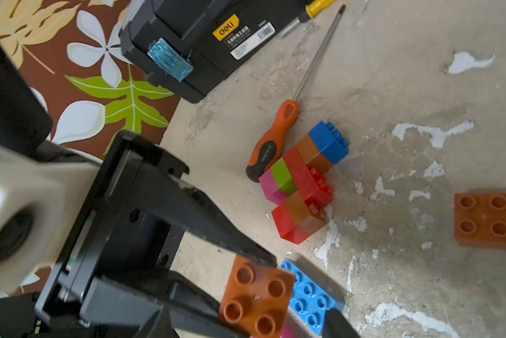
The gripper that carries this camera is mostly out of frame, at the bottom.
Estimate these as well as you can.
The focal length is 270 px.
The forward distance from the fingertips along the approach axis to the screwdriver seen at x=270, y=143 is 25.5 cm.
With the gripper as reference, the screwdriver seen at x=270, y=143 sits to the right.
